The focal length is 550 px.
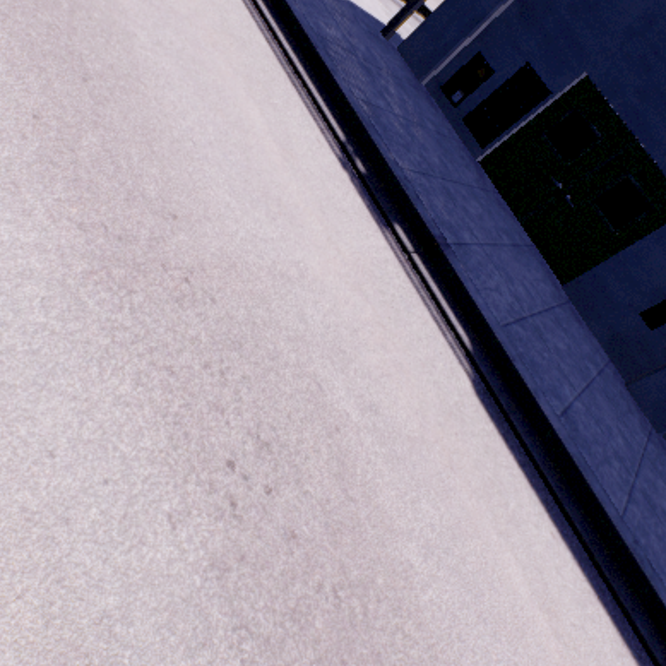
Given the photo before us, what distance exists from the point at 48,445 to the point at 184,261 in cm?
163

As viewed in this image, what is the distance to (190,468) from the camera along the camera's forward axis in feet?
9.98

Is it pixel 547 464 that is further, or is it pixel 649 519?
pixel 649 519

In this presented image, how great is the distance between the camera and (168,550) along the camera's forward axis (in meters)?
2.73

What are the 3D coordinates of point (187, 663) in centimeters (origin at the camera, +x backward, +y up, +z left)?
(-255, -146, 65)

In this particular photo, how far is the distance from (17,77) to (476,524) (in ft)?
15.8

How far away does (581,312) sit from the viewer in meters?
10.1

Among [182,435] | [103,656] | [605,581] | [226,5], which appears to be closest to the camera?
[103,656]

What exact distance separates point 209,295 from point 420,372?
239 centimetres

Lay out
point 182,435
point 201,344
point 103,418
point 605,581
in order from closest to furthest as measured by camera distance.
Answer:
point 103,418 → point 182,435 → point 201,344 → point 605,581

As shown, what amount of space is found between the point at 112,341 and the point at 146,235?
93 cm

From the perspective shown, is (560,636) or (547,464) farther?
(547,464)

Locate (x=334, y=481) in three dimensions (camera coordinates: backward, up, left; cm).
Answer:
(-378, -99, -1)

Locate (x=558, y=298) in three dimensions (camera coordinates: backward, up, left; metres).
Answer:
(-9.64, 0.63, -3.98)

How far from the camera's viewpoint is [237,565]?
2956 mm

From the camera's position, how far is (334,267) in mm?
5229

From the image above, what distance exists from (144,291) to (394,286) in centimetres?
313

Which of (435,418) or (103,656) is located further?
(435,418)

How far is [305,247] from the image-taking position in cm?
504

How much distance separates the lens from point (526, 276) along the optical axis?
8898 millimetres

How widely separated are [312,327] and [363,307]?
908 millimetres

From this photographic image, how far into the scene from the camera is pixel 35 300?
9.41ft

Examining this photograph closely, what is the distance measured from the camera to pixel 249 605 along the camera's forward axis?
9.50 feet
